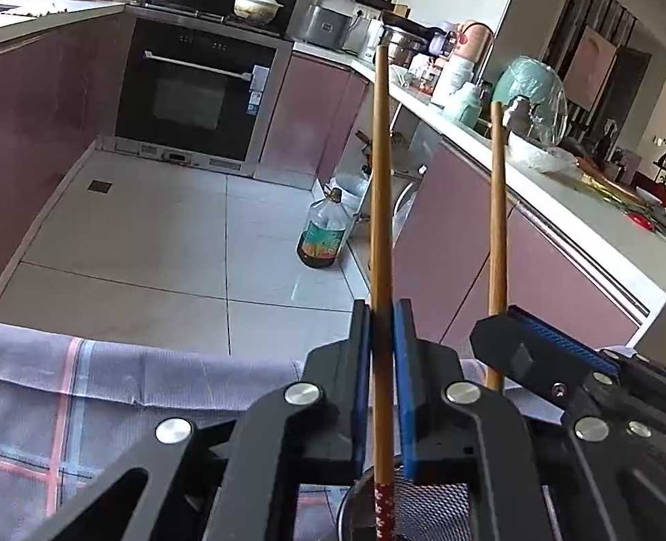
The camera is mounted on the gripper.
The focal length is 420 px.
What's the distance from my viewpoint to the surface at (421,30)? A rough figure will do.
1.60 m
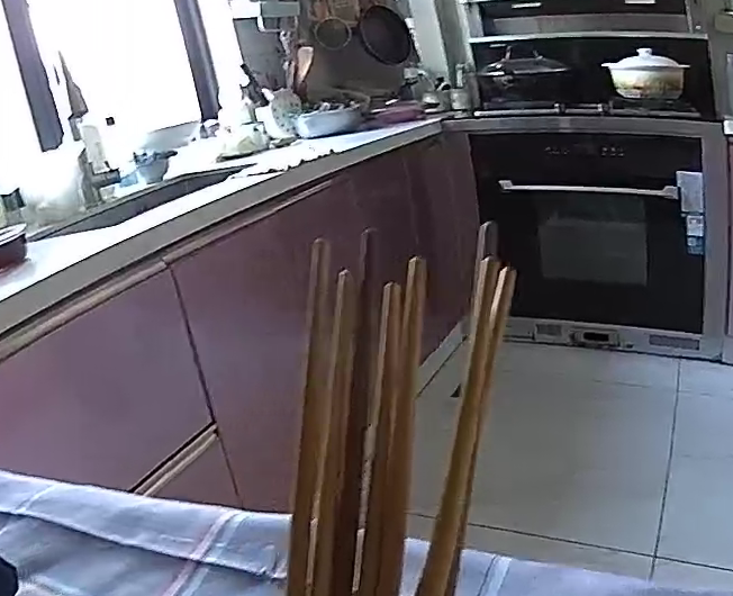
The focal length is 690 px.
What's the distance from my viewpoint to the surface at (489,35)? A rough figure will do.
2.51 m
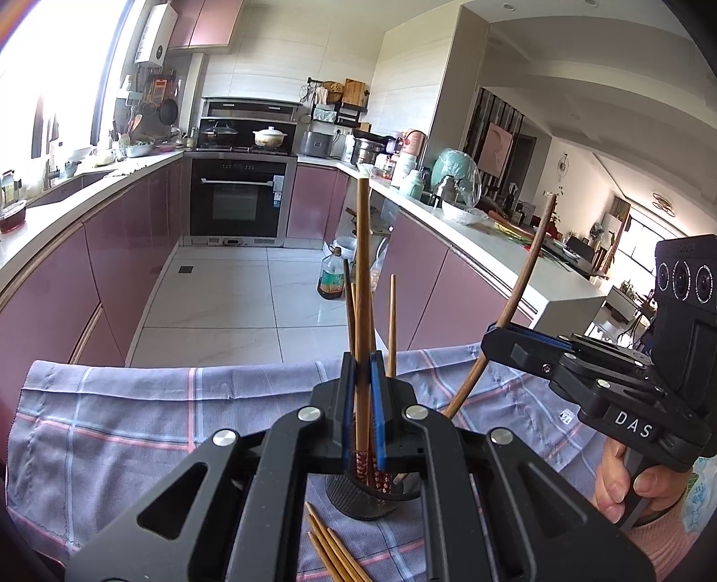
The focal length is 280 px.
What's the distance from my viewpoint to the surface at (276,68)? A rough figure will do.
1.79 m
